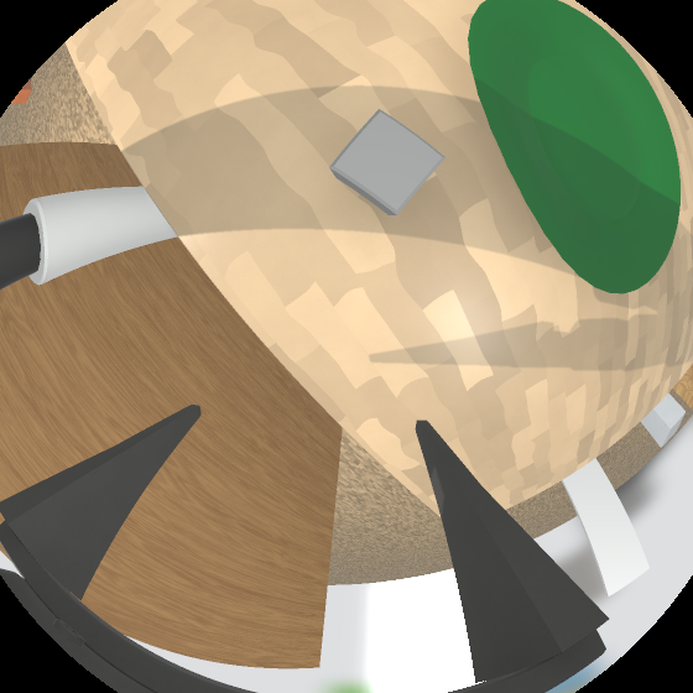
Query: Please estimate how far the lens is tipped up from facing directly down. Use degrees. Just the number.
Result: 29
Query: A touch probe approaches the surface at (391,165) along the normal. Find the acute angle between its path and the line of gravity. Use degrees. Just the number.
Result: 0
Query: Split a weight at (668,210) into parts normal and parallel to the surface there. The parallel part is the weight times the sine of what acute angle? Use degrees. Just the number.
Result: 29
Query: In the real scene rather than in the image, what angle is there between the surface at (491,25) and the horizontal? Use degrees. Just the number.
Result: 29
